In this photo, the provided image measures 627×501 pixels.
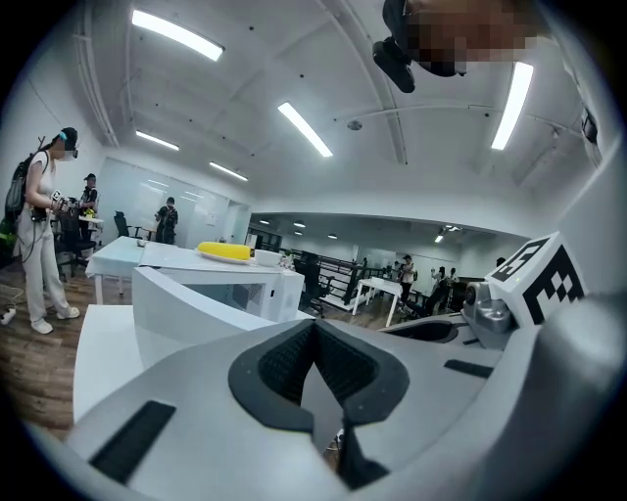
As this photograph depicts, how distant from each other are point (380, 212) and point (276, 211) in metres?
3.044

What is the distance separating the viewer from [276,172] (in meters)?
4.704

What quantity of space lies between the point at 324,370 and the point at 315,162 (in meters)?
4.495

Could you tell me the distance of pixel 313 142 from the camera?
6.639 feet

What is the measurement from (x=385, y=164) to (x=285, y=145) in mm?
2531

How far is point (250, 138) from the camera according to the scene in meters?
3.291

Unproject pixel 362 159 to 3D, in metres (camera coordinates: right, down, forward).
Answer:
(1.210, -2.160, 3.154)

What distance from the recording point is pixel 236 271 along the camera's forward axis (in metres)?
0.338

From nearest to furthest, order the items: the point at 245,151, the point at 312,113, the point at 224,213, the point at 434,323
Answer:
1. the point at 434,323
2. the point at 312,113
3. the point at 245,151
4. the point at 224,213

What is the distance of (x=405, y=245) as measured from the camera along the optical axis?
14.822 feet

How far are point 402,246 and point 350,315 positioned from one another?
10.606 feet

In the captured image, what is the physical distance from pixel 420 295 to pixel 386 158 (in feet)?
10.538

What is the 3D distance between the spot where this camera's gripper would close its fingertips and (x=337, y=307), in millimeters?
3235

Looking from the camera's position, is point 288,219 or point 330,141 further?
point 288,219

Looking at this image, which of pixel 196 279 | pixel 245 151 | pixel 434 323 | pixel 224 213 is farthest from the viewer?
pixel 224 213

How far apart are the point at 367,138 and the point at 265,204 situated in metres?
3.716

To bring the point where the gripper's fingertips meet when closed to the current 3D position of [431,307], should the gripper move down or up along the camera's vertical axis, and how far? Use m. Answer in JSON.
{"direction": "down", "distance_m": 1.215}

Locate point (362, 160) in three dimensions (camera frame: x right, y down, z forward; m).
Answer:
(1.204, -2.101, 3.151)

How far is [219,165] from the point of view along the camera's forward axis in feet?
11.258

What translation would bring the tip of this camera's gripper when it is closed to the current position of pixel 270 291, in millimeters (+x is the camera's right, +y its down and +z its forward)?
(-136, 78, 322)

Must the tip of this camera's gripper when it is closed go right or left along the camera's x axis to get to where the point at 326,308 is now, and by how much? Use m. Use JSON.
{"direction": "right", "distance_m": 0.280}

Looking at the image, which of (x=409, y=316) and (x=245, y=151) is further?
(x=245, y=151)

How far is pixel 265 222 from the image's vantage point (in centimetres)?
528.5

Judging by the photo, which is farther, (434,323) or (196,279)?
(196,279)

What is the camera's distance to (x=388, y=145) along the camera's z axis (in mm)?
2460

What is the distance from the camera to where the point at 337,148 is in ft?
10.017

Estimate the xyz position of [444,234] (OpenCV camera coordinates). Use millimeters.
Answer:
(4328, -457, 3920)
